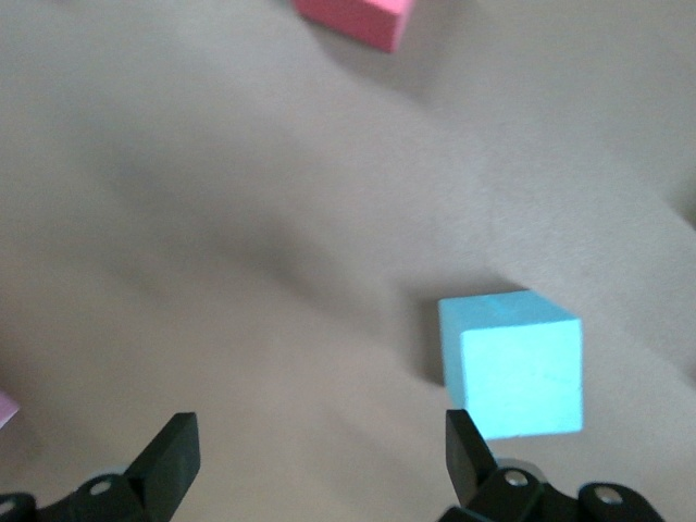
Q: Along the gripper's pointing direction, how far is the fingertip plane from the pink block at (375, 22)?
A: 6.0 cm in the pointing direction.
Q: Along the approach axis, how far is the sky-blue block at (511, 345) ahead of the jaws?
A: Around 4.4 cm forward.
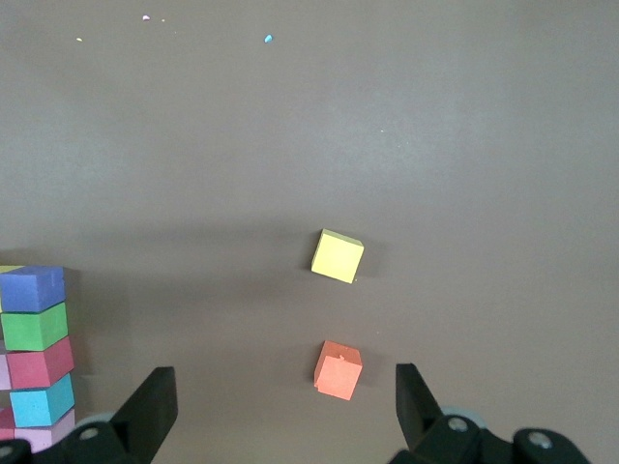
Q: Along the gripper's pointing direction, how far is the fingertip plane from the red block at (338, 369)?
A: 38.9 cm in the pointing direction.
